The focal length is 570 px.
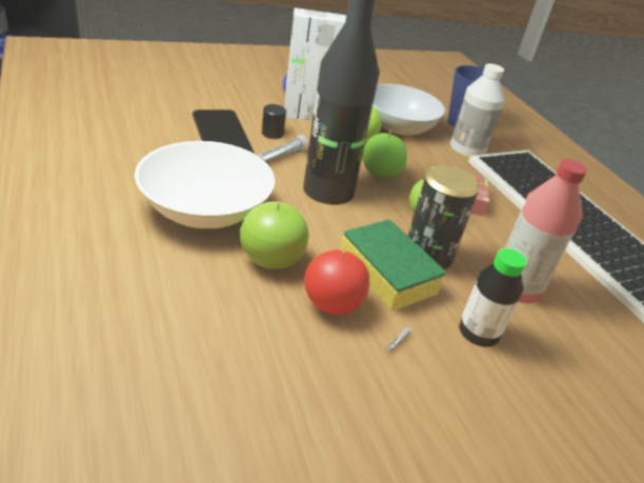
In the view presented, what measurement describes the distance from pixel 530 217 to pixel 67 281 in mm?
511

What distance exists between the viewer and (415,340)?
622mm

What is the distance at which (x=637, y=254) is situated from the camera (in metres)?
0.790

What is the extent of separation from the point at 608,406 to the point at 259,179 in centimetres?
49.7

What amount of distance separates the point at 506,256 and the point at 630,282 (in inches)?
10.58

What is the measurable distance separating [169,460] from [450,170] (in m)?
0.435

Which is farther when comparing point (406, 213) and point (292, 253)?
point (406, 213)

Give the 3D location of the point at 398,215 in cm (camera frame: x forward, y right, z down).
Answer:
(81.0, 10.9, -3.8)

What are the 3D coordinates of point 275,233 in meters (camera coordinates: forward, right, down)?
(0.635, -0.051, -0.009)

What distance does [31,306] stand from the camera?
23.18 inches

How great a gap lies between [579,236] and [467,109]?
0.285 m

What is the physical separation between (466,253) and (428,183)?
0.489 ft

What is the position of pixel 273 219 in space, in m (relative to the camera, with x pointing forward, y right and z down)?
(0.640, -0.054, -0.025)

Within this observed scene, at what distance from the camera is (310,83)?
96.1 centimetres

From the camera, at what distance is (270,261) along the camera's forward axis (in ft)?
2.124

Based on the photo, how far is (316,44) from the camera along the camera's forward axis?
0.921 m

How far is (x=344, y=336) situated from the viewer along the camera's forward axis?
61.3 centimetres

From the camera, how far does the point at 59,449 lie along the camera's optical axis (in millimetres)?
475

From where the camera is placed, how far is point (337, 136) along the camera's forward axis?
740 mm
